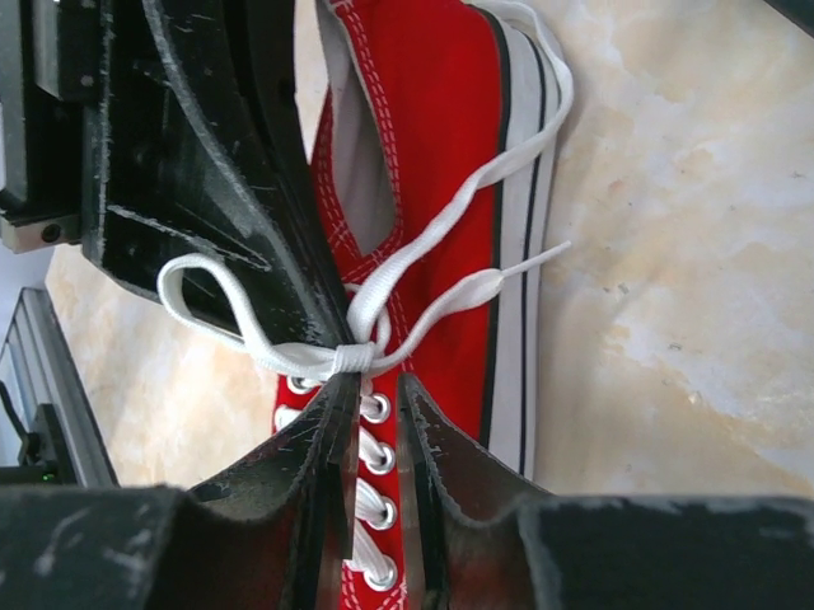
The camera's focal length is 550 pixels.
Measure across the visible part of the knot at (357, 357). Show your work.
Real size: about 1.2 cm
Edge pixels: (334, 359), (375, 356)
Size in the image = sqrt((375 - 334)^2 + (359 - 356)^2) = 41 px
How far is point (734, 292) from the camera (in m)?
0.14
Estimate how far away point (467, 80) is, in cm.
16.5
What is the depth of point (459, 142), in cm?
16.5
